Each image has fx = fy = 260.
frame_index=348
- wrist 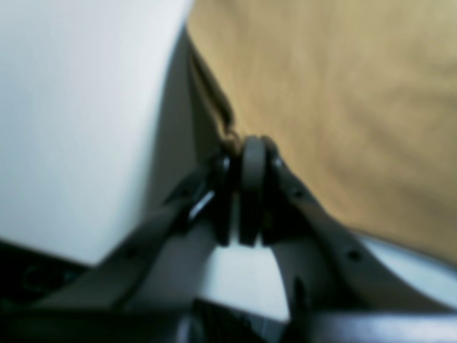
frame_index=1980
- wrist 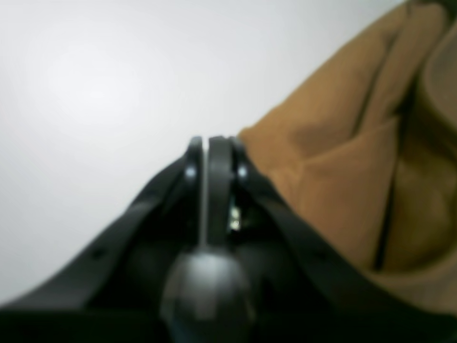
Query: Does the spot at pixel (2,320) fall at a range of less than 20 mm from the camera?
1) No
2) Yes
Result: 1
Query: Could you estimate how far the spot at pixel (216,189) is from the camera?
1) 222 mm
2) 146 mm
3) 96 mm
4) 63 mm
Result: 3
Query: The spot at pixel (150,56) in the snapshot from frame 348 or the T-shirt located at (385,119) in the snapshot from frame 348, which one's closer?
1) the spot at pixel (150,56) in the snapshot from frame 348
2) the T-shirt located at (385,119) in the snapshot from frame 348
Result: 1
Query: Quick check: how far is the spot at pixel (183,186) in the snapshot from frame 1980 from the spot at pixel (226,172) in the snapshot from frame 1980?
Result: 17 mm
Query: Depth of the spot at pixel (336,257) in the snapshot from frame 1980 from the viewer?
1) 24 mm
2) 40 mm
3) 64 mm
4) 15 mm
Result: 3
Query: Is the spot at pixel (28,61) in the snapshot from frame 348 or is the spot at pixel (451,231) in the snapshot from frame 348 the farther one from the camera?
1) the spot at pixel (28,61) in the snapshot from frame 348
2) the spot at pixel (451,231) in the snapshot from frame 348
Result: 2
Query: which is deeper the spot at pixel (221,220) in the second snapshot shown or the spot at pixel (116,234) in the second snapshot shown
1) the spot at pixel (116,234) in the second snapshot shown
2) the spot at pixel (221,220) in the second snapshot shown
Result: 2
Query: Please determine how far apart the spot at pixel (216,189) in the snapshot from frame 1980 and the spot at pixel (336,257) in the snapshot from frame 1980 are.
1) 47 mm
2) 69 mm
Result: 1
